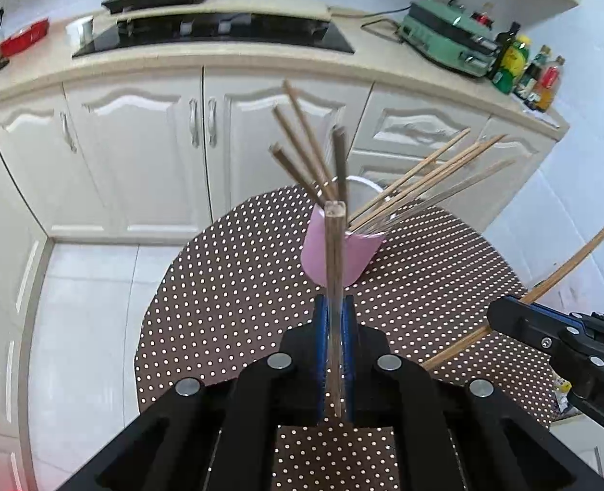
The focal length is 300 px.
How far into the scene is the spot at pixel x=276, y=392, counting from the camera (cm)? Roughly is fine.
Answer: It's about 7 centimeters away.
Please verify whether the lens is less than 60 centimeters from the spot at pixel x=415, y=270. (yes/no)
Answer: Yes.
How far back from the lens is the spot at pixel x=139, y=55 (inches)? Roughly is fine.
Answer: 18 inches.
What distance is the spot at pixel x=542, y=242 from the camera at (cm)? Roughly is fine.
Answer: That's 86 centimeters.
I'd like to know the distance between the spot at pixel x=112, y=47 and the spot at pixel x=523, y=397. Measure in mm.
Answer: I get 1045 millimeters.
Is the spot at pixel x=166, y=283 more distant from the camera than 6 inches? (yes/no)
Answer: Yes.
